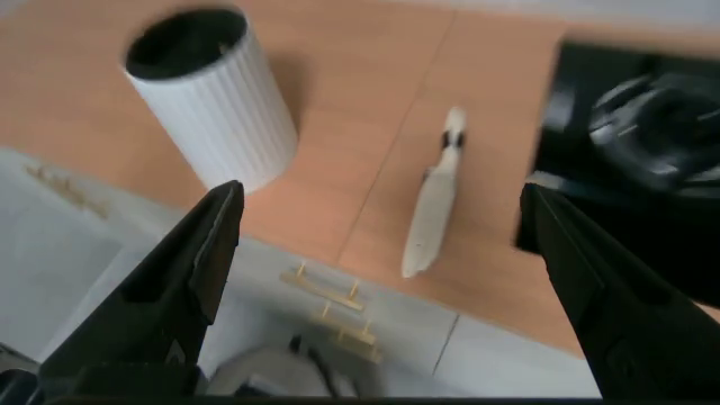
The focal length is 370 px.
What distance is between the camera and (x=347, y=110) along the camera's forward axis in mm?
577

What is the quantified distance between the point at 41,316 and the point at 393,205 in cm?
139.2

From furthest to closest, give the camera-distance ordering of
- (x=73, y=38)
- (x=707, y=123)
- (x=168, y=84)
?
(x=73, y=38) → (x=707, y=123) → (x=168, y=84)

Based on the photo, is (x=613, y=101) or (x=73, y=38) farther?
(x=73, y=38)

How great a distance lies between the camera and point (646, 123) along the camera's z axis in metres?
0.492

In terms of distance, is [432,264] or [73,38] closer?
[432,264]

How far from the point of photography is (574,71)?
562 mm

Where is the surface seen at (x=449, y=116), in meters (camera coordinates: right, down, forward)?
(0.135, -0.123, 0.537)

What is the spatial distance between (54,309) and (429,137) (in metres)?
1.439

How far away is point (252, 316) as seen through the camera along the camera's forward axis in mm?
1261

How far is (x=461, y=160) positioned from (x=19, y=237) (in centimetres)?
132.3

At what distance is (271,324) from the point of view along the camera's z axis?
4.058 ft

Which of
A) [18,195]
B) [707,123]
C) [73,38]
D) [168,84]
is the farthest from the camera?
[18,195]

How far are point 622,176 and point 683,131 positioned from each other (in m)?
0.113

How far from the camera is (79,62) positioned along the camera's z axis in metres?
0.744

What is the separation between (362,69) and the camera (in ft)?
2.047

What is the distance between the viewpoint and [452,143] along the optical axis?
19.81 inches

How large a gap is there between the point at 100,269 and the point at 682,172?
1.678 metres

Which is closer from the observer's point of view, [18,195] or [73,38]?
[73,38]

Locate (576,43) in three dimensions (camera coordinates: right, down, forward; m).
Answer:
(0.360, -0.257, 0.595)

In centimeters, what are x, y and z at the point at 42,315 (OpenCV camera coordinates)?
(-106.2, 39.1, 123.0)

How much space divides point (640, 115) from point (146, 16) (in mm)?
944

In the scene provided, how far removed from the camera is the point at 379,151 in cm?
52.7
